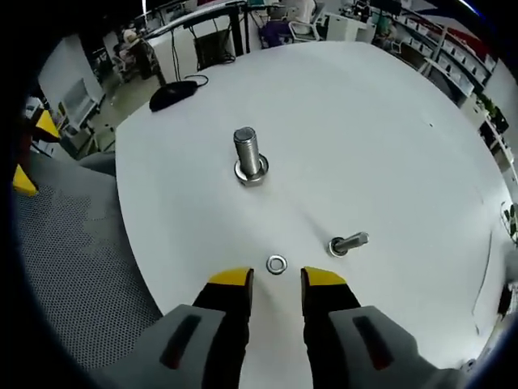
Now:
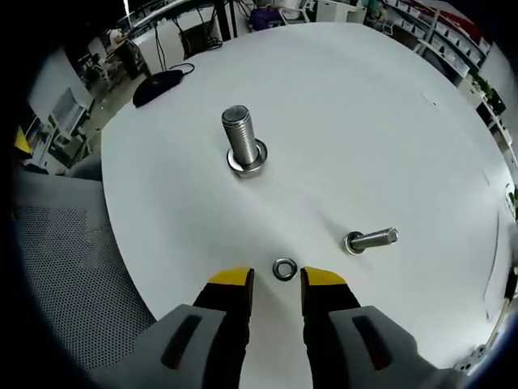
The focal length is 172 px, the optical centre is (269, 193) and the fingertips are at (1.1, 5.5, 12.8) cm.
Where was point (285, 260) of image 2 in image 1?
[277, 257]
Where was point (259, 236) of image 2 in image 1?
[257, 237]
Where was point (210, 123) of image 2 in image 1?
[220, 135]
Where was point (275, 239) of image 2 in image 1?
[271, 242]
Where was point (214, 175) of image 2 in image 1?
[222, 182]
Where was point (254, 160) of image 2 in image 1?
[257, 171]
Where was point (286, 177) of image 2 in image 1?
[283, 188]
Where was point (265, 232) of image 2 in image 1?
[263, 235]
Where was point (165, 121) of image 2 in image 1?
[180, 129]
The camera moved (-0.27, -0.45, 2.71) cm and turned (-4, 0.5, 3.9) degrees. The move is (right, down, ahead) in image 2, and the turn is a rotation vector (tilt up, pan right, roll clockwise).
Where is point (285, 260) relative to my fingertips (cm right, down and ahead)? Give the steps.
Same point in image 1: (277, 257)
Lens distortion: small
Corrected for the turn = (277, 257) rotated by (4, -0.5, -3.9) degrees = (279, 243)
Parallax in y = 243 − 260 = -17 px
Pixels from centre = 243 − 193 = 50 px
Depth = (focal length × move down − pixels from centre × move ahead) ÷ parallax = (172 × (-0.45) − 50 × 2.71) ÷ (-17) = (-77.4 − 135.5) ÷ (-17) = -212.9 ÷ (-17) = 12.5 cm
Right of the camera ≈ 1.2 cm
Down from the camera ≈ 5.1 cm
From the fingertips = (right, down, depth) − fingertips = (1.2, 5.1, 12.5) − (1.1, 5.5, 12.8) = (0.1, -0.4, -0.3) cm
If I closed now, would that point be between the fingertips? yes
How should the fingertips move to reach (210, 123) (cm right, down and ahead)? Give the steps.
Same point in image 1: (220, 135)
Lens distortion: small
Corrected for the turn = (220, 135) rotated by (4, -0.5, -3.9) degrees = (213, 125)
Parallax in x = 213 − 210 = 3 px, too small to triangulate
Estimated depth ≈ 18.7 cm
Right of the camera ≈ -7.3 cm
Down from the camera ≈ -8.5 cm
From the fingertips = (right, down, depth) − fingertips = (-7.3, -8.5, 18.7) − (1.1, 5.5, 12.8) = (-8.4, -14.0, 5.9) cm
If I closed now, would that point be between the fingertips? no
